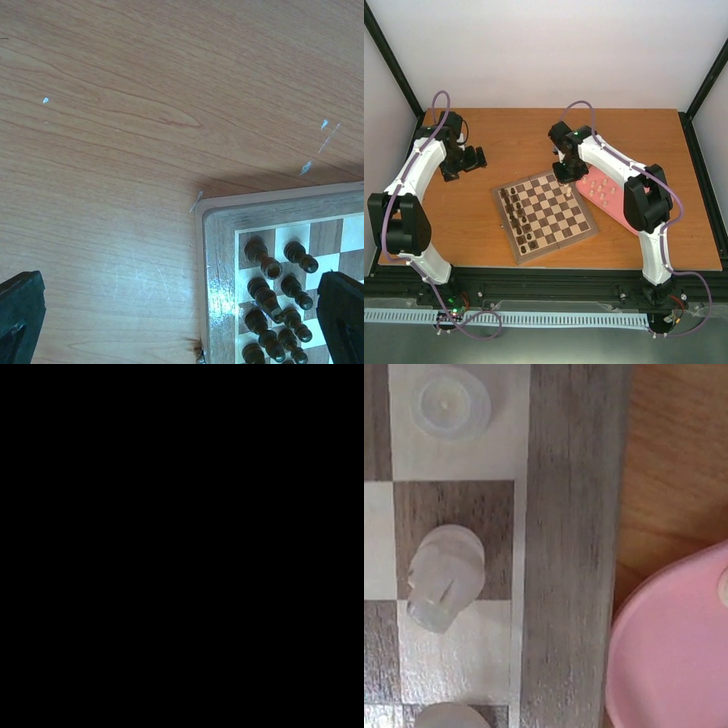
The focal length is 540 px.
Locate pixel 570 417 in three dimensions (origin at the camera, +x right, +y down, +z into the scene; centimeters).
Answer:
(0.5, -3.0, 13.3)

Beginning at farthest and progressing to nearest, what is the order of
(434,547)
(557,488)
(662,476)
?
(662,476) → (557,488) → (434,547)

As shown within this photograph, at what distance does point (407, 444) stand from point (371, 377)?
0.017m

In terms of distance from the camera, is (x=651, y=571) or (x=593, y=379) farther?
(x=651, y=571)

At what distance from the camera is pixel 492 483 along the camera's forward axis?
134mm

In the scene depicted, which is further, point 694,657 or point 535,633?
point 694,657

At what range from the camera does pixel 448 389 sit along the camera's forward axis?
9.9 cm

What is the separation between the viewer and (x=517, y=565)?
0.139 m

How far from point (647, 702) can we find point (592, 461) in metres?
0.082

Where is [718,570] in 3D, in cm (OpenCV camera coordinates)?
(4.9, 0.7, 16.7)

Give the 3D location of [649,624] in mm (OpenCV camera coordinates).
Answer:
(31, 24, 169)

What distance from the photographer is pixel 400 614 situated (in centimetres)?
13.8

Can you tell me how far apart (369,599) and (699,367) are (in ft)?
0.352

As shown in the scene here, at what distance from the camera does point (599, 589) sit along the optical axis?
0.468 ft

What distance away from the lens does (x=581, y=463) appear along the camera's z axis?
13.5 centimetres

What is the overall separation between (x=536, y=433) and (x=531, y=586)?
38mm

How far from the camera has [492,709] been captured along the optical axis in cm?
14.6

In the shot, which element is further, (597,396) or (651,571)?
(651,571)

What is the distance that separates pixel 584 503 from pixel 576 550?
12mm

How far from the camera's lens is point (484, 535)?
136 millimetres

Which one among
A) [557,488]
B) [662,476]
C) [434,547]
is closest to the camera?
[434,547]

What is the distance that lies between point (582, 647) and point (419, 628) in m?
0.043

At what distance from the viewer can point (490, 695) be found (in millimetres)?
145
